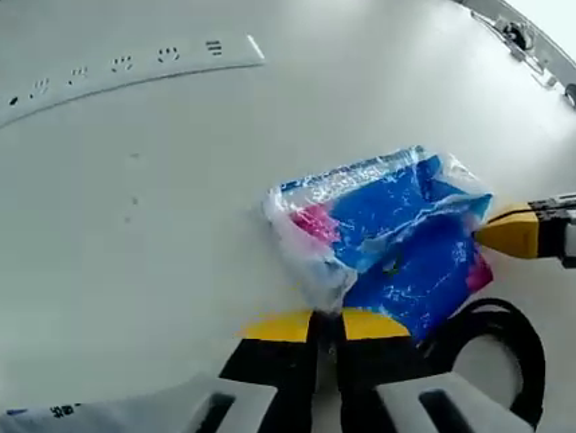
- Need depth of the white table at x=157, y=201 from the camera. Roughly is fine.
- approximately 5 inches
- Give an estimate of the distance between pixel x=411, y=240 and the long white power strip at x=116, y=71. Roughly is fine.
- approximately 10 inches
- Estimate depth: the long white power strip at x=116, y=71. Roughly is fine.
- approximately 7 inches
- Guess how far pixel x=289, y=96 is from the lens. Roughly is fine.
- approximately 8 inches
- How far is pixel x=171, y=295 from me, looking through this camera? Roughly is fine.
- approximately 5 inches
